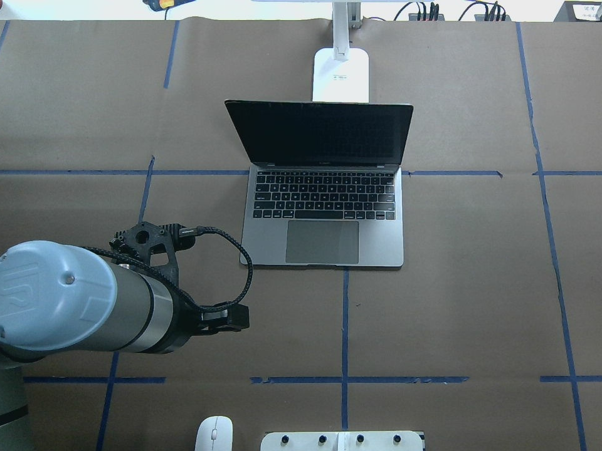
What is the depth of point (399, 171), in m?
0.894
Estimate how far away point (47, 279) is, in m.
0.299
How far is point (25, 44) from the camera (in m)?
1.014
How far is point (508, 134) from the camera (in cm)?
93.4
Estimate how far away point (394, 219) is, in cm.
84.8
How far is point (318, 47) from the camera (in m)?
1.002
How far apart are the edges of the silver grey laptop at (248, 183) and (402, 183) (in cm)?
31.3
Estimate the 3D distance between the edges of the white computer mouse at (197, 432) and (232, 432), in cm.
5.7
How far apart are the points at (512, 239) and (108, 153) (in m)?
0.836
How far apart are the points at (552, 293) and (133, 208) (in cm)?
81.9
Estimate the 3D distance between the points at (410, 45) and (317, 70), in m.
0.232
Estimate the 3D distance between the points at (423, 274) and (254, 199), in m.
0.358
